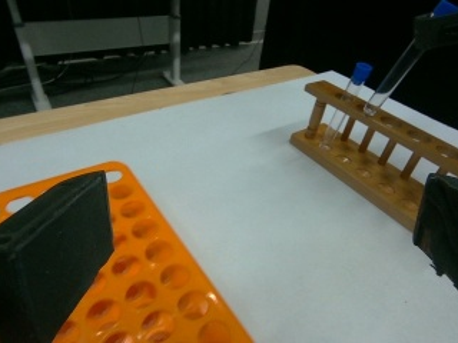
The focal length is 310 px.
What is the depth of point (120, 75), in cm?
195.5
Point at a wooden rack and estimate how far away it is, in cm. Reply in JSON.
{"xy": [385, 185], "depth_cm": 35.3}
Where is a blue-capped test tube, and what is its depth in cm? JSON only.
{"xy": [362, 69], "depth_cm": 32.1}
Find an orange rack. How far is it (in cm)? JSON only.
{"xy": [152, 300], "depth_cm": 18.4}
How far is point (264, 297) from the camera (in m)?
0.244
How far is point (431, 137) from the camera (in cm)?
30.2
